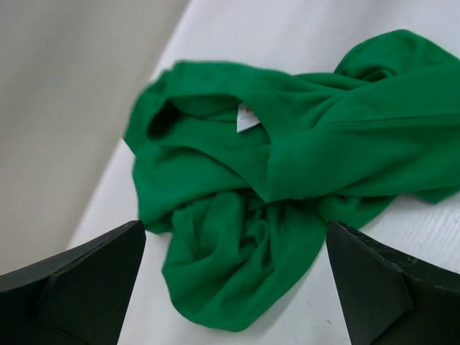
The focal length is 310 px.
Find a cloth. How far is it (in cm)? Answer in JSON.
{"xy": [388, 126], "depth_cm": 18.8}
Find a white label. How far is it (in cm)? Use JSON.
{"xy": [247, 119], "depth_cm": 28.9}
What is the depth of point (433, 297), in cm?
6.6
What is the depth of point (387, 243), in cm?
21.6
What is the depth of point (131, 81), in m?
0.59
